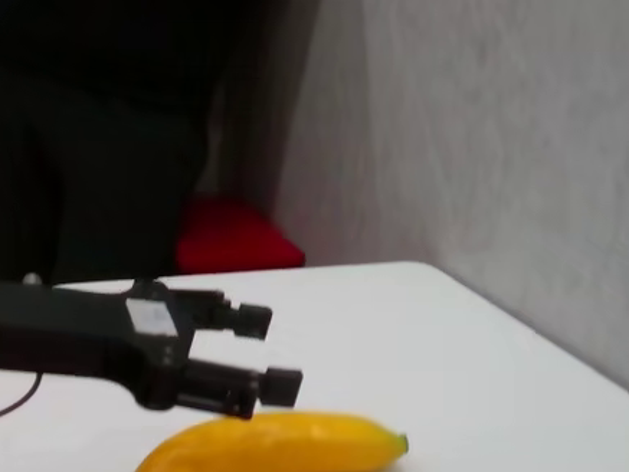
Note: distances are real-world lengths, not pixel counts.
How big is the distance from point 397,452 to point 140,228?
0.857 m

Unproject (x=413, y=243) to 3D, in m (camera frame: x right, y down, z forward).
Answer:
(0.120, 0.010, 1.052)

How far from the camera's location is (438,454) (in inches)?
24.49

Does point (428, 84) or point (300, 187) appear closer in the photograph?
point (428, 84)

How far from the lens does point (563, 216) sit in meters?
0.796

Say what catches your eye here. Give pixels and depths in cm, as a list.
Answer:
- banana (258, 454): 55.4 cm

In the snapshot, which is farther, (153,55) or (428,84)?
(153,55)

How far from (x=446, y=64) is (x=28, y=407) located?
55.7cm

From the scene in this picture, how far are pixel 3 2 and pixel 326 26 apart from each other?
465 millimetres

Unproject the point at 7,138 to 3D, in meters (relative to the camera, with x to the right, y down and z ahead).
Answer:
(-0.456, -0.146, 1.333)

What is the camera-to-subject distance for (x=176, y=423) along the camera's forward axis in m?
0.642

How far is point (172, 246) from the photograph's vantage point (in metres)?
1.404

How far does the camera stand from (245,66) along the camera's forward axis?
1552 mm

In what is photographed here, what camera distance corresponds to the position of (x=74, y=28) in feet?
4.160

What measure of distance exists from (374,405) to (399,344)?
11.2 centimetres

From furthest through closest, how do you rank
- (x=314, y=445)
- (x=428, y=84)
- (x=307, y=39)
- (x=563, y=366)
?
(x=307, y=39)
(x=428, y=84)
(x=563, y=366)
(x=314, y=445)

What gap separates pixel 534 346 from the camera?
2.630 ft

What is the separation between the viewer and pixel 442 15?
94.6 cm
